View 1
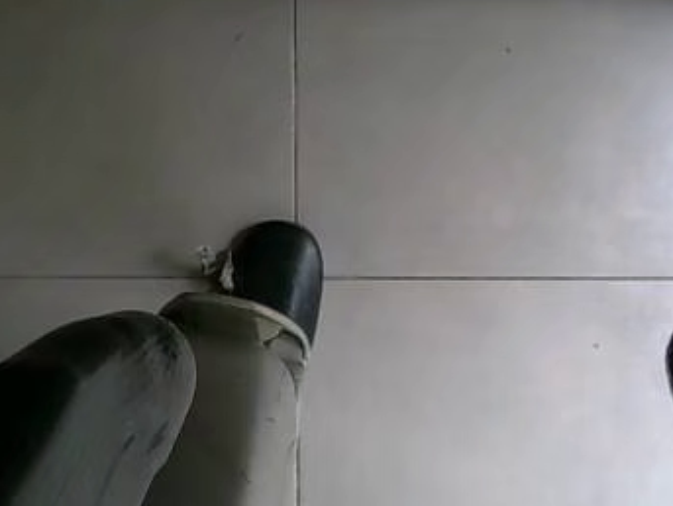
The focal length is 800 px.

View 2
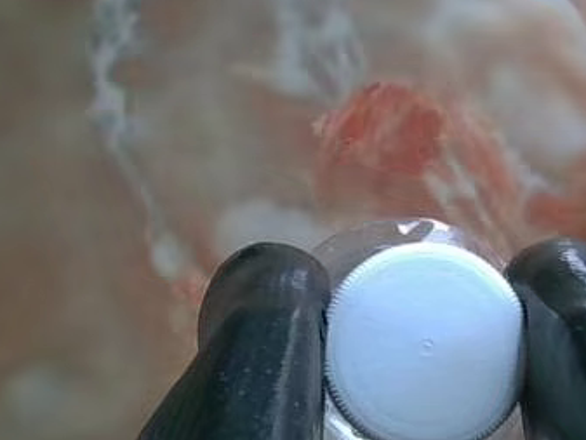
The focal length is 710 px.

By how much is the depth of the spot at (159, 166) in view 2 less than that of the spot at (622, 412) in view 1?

38.8 cm

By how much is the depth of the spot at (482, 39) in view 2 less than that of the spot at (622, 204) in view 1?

37.4 cm

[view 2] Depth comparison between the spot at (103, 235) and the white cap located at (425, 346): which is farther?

the spot at (103, 235)

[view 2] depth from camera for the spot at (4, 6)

26.3 cm

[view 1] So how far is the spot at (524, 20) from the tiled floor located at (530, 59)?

2.9 cm

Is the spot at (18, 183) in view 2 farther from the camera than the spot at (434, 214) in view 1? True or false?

false

